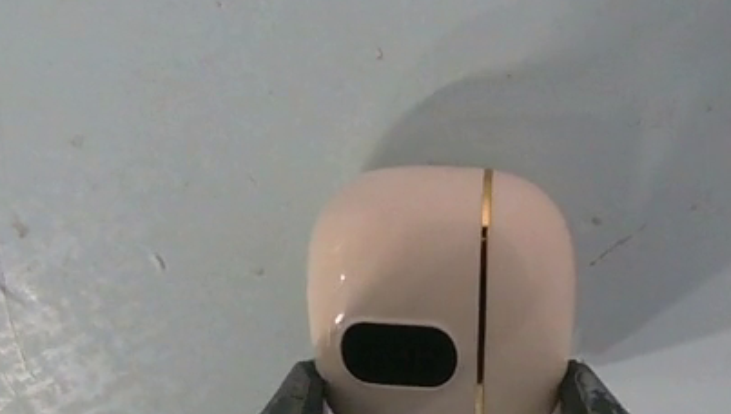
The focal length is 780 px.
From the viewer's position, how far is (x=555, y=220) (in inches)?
4.94

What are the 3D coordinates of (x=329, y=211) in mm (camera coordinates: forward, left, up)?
(132, 6, -1)

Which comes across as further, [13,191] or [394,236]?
[13,191]

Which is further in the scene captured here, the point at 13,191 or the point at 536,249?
the point at 13,191

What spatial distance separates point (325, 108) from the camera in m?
0.136

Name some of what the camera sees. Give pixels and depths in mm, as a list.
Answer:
- cream case (441, 313): 123 mm

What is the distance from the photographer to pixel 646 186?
133 millimetres

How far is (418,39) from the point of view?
130 millimetres

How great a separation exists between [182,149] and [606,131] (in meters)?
0.074

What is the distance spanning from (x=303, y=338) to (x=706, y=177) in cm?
8.2

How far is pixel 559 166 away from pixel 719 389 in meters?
0.059

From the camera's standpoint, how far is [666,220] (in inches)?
5.33

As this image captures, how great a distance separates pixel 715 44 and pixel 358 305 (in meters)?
0.071

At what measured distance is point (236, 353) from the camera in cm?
15.9

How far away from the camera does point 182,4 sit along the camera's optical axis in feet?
0.437

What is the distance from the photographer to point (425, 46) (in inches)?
5.12

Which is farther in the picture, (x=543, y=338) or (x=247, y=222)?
(x=247, y=222)

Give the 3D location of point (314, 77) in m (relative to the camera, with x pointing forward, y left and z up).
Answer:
(0.135, 0.008, 0.021)
